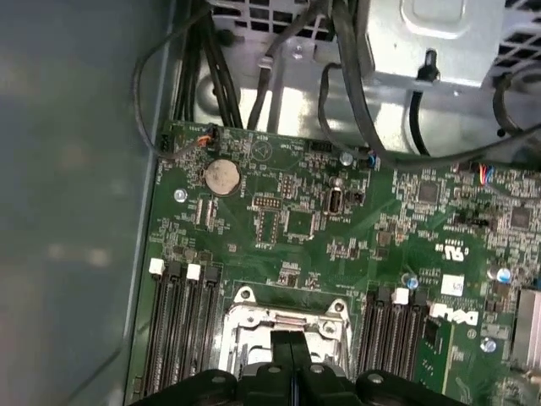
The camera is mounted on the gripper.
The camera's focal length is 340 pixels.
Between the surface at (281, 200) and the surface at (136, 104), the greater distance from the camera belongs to the surface at (281, 200).
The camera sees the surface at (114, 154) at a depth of 5.8 in.
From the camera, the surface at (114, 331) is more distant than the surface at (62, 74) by 2.8 in.
